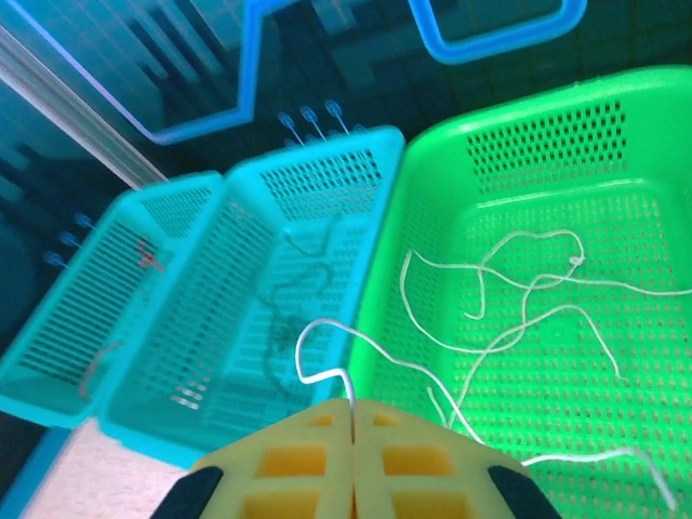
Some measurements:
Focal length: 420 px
Query: what's the real distance the spot at pixel [478, 74] to the spot at pixel [233, 470]
(Unit: mm)
Result: 419
Query: Depth of the spot at pixel [478, 74] from the viewer? (Unit: mm)
Result: 397
Query: Give me the depth of the spot at pixel [233, 470]. (Unit: mm)
Result: 63
Query: Does the spot at pixel [584, 30] appear deeper in the image than the spot at pixel [530, 226]? (yes/no)
Result: No.
